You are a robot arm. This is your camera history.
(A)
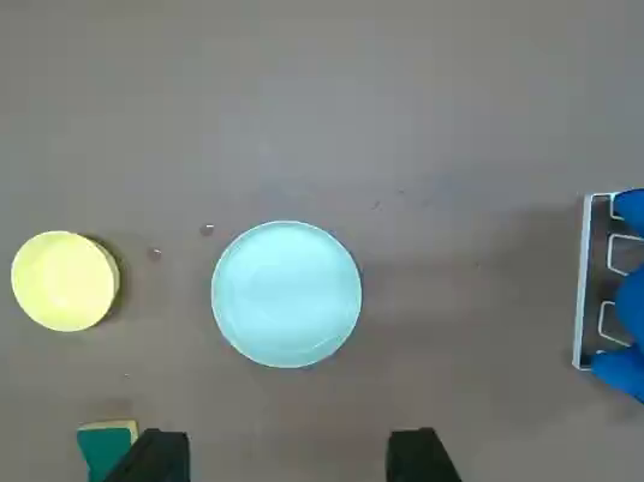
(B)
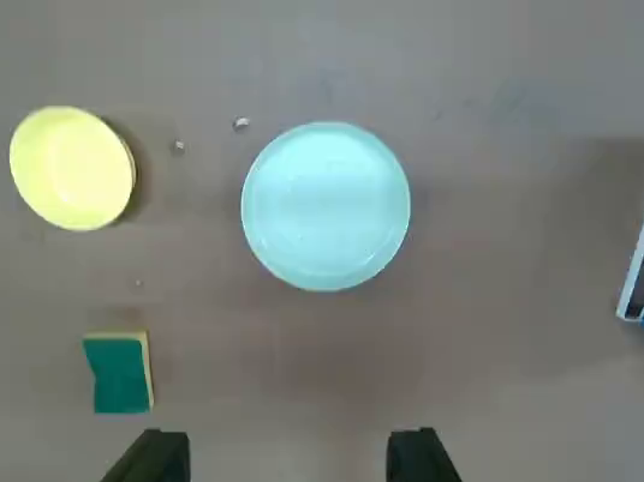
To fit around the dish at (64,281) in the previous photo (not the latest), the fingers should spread 12 centimeters.
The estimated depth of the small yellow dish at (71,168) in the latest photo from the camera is 49 centimeters.
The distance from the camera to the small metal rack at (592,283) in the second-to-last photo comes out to 58 centimeters.
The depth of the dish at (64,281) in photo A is 57 centimeters.
